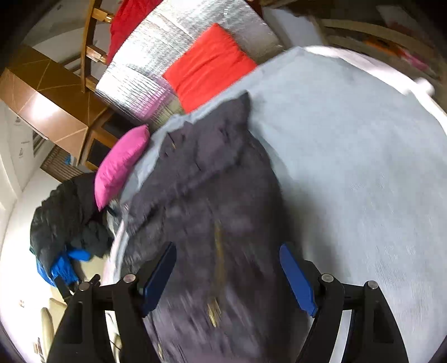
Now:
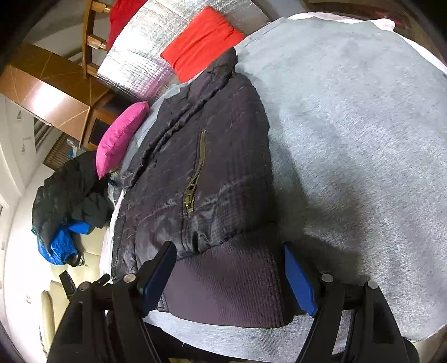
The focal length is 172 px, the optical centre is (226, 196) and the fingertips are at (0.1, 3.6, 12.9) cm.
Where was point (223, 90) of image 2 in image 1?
[239, 170]
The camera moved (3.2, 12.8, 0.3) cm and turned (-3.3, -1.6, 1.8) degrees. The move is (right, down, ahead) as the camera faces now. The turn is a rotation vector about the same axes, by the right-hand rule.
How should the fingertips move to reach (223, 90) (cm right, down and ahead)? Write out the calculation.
Match in image 1: (239, 170)
Lens distortion: too large to triangulate
Estimated depth ~ 26.0 cm
Right of the camera ~ -0.6 cm
Down from the camera ~ -18.6 cm
From the fingertips = (right, down, depth) - fingertips = (-0.6, -18.6, 26.0) - (0.1, 3.6, 12.9) = (-0.7, -22.2, 13.1) cm
Is that point where the fingertips would close? no
